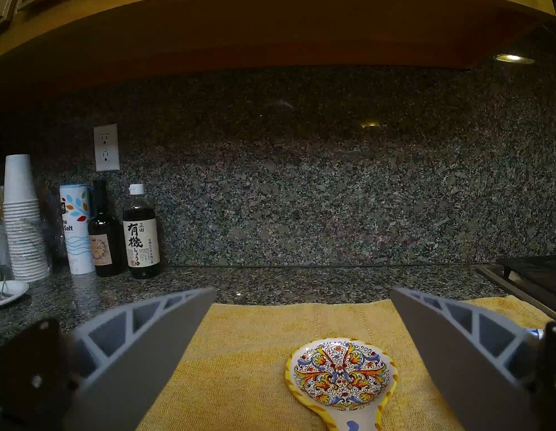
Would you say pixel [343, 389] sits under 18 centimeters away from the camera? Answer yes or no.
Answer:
no
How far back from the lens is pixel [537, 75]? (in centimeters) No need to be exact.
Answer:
Roughly 50 centimeters.
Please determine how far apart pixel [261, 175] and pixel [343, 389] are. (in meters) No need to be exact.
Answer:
Looks like 0.47 meters.
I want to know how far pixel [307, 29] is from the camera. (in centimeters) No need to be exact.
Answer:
Its depth is about 43 centimeters.
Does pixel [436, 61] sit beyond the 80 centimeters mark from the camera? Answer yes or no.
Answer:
no
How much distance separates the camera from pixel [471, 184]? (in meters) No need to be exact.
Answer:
Looks like 0.56 meters.
